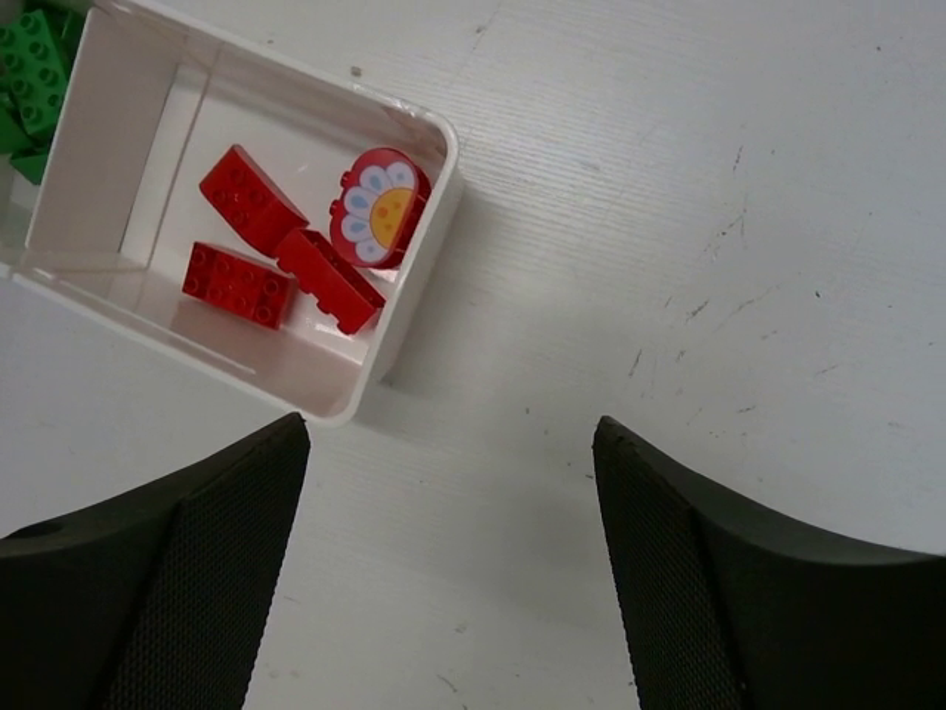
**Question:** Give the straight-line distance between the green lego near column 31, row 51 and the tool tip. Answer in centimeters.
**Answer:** 34.6

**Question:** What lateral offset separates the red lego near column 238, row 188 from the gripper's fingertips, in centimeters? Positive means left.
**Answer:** 12.8

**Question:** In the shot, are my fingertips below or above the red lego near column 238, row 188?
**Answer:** Below

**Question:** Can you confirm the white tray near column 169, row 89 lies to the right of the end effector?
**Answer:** Nope

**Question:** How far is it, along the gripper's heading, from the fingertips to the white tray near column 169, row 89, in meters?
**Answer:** 0.258

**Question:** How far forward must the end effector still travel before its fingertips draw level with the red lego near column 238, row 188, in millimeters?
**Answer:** 200

